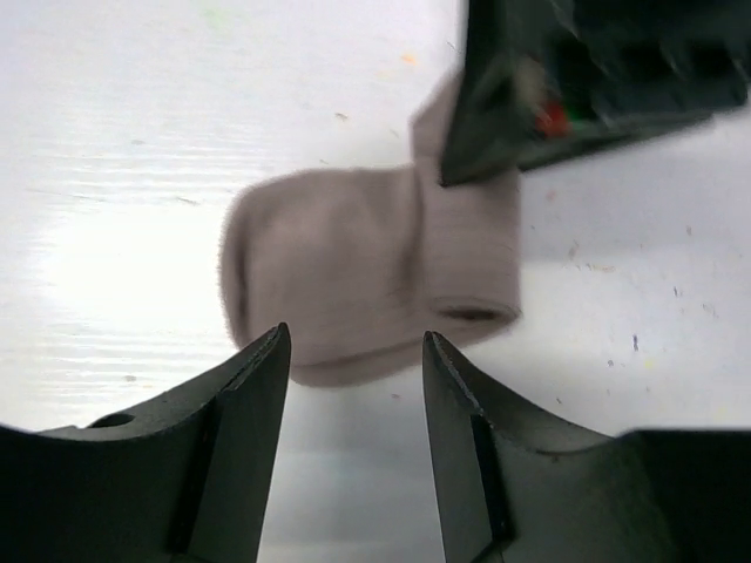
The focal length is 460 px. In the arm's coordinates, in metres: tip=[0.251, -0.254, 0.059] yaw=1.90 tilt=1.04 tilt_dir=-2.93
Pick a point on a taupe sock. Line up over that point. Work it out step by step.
Taupe sock: at (369, 258)
Spot straight below the gripper: (339, 341)
Offset right in the image ~ 0.011 m
Offset up in the image ~ 0.035 m
Image right, in the arm's axes = (cos(yaw), sin(yaw)) = (cos(1.90), sin(1.90)) = (-0.323, 0.946)
Image up, in the arm's axes = (-sin(yaw), cos(yaw)) = (-0.946, -0.323)
Move = offset right * image right + offset up * image up = 0.011 * (-0.323, 0.946) + 0.035 * (-0.946, -0.323) = (-0.037, -0.001) m
New position = tip + move = (0.251, -0.254) + (-0.037, -0.001) = (0.214, -0.255) m
Distance to move = sqrt((-0.037)**2 + (-0.001)**2) = 0.037 m
Lined up before moving (within 0.02 m)? 0.037 >= 0.02, so no
